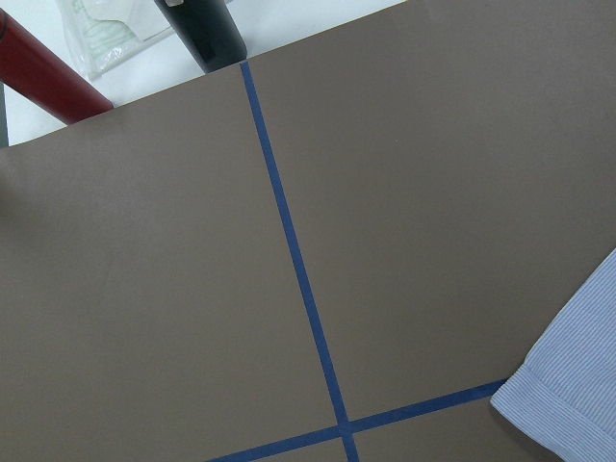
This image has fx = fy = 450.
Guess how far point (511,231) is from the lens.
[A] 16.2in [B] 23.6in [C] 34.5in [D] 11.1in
[A] 16.2in
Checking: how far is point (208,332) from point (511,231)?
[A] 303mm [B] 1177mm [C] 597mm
[A] 303mm
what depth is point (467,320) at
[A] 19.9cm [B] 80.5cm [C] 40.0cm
[C] 40.0cm
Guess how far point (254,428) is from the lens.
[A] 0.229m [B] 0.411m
[B] 0.411m
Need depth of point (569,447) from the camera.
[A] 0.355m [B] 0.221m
[A] 0.355m
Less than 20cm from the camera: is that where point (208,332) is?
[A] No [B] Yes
[A] No
